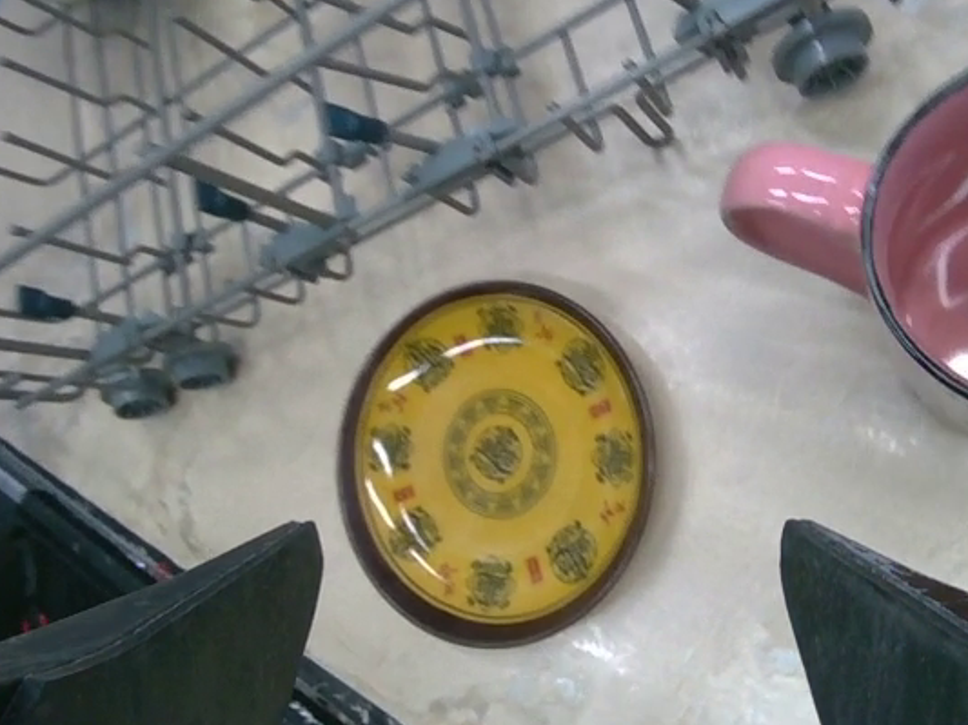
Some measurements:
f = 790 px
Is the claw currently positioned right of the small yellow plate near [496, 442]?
yep

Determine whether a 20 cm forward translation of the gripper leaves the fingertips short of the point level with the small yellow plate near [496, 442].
nope

